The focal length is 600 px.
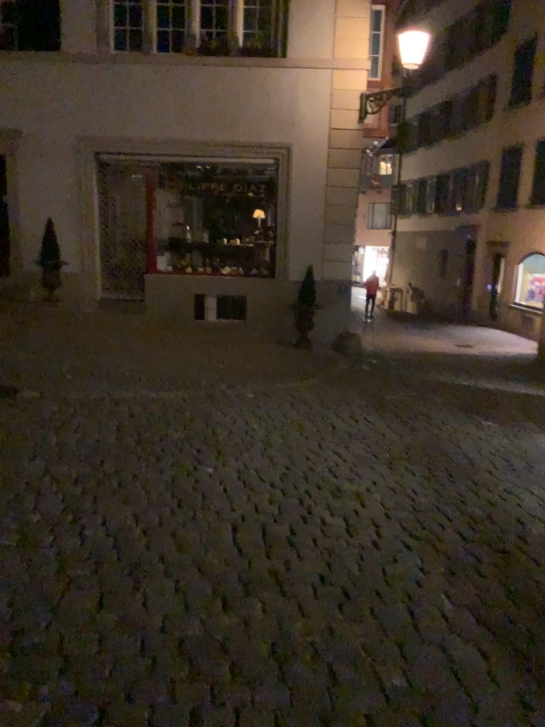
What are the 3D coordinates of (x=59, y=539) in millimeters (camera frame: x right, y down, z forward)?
(-996, 865, 2832)

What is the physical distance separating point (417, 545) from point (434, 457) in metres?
1.62

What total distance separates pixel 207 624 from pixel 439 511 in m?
1.86

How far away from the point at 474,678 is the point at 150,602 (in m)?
1.23

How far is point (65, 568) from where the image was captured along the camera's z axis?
2.58m

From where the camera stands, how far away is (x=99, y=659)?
203cm

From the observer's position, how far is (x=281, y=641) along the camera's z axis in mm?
2221

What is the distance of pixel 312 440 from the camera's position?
4.87 metres

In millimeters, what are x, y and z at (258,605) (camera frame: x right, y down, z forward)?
(-53, 1017, 2457)

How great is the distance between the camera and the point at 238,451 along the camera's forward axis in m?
4.43

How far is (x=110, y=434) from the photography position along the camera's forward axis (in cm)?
451

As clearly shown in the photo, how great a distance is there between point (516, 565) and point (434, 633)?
0.88m

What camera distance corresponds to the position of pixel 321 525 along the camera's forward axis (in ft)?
10.8

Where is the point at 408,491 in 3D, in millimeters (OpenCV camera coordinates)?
(897, 886, 3932)

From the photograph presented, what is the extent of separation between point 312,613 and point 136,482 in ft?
5.16

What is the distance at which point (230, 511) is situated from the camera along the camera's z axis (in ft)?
11.1

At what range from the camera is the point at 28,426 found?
4.51 m
